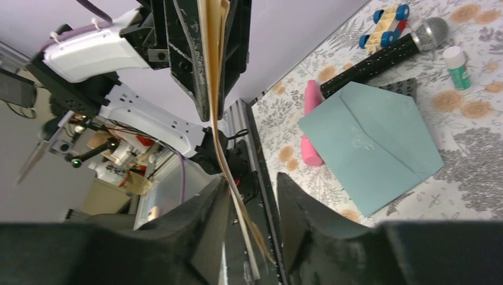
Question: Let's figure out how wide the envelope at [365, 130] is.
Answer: Roughly 15.8 centimeters.

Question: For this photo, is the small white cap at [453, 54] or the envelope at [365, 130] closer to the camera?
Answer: The small white cap.

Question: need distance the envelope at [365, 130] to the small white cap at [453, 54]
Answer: Roughly 15.3 centimeters.

